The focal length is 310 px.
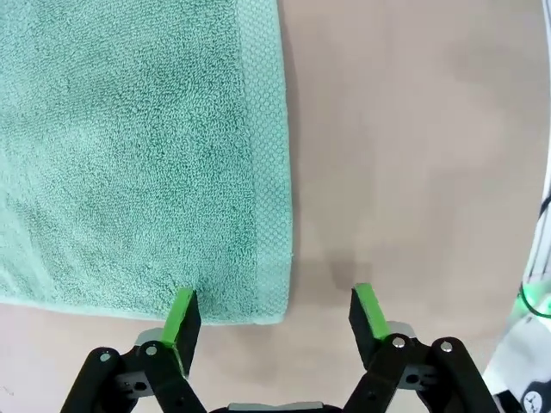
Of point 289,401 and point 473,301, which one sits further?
point 289,401

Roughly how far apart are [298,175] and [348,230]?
1.41 inches

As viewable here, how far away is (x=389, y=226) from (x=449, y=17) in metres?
0.107

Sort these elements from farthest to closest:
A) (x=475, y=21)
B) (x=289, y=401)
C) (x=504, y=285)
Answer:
(x=289, y=401) > (x=504, y=285) > (x=475, y=21)

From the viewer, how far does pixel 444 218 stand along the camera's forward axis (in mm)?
142

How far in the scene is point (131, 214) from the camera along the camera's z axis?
14.5cm

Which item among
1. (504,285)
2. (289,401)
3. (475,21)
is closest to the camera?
(475,21)

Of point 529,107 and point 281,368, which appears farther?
point 281,368

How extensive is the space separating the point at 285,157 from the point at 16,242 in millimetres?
179

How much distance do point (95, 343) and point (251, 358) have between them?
0.109 meters

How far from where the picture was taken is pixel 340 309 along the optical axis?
16.1 centimetres

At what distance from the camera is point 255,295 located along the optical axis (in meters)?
0.158

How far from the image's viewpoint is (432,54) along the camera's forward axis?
116 mm

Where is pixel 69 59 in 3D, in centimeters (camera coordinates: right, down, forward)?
(-10.2, -7.6, 11.8)

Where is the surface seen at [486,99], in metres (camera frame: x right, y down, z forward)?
(0.104, -0.055, 0.120)

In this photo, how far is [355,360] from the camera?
0.175 metres

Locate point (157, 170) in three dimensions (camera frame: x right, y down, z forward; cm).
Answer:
(-5.4, -1.9, 13.7)

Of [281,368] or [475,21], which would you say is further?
[281,368]

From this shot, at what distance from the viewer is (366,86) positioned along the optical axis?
123 mm

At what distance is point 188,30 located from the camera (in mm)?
115

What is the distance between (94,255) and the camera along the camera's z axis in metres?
0.154

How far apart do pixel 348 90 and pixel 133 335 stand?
183 millimetres

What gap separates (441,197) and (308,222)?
6.7cm
